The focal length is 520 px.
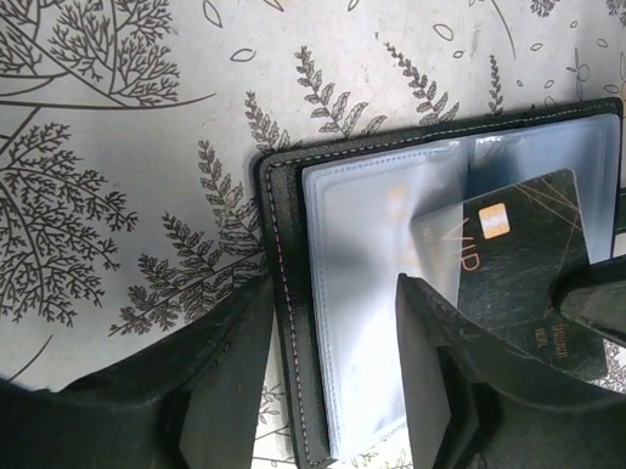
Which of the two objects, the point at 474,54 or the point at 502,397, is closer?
the point at 502,397

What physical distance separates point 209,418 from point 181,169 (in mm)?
75

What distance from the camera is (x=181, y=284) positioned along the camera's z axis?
142 mm

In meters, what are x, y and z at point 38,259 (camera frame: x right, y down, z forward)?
(-0.063, 0.006, 0.125)

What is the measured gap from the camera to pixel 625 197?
220mm

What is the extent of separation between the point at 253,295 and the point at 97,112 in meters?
0.056

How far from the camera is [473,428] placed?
0.200 ft

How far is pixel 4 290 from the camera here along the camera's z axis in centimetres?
12.3

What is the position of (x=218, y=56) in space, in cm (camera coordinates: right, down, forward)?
(-2.4, -4.5, 13.2)

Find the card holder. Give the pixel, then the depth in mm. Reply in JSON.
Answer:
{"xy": [282, 241], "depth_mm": 148}

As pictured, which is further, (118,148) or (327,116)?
(327,116)

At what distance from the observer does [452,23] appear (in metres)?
0.162

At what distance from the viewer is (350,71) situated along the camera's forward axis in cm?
15.0

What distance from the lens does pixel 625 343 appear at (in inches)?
6.73

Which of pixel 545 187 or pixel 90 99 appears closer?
pixel 90 99

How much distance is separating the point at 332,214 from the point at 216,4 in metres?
0.062

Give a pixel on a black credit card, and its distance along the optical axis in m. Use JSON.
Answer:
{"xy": [524, 272], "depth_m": 0.173}

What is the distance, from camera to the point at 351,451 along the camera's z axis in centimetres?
17.5

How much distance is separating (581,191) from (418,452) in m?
0.142
